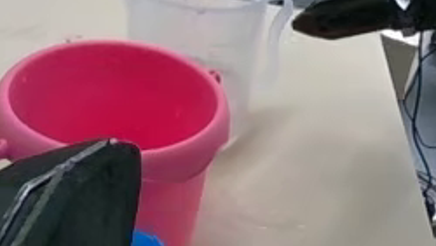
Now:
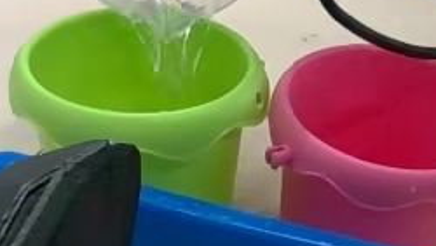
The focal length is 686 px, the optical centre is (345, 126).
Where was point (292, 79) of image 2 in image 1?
[13, 78]
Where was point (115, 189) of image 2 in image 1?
on the gripper
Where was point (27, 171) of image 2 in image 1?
on the gripper
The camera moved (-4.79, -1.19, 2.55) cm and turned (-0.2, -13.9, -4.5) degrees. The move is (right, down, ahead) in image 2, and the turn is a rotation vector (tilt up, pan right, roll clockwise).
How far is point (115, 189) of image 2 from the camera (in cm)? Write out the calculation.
In image 1: it moves with the camera, so can't triangulate
Depth ≈ 9.1 cm
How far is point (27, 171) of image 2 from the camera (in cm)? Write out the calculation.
In image 1: it moves with the camera, so can't triangulate
Depth ≈ 7.7 cm
